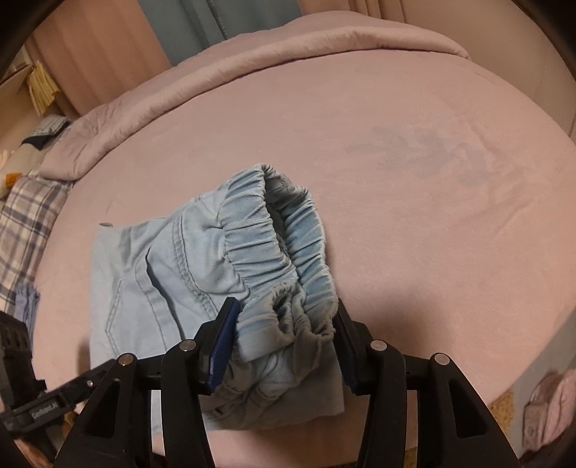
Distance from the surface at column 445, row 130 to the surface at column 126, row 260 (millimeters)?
approximately 357mm
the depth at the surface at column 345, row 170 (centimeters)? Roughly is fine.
approximately 17cm
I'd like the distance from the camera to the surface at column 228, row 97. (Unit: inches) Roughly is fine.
approximately 15in
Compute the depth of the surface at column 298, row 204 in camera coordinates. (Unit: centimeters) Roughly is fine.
approximately 13cm
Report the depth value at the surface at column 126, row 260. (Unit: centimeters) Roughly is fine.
approximately 17cm
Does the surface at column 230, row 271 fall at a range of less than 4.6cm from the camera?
nope
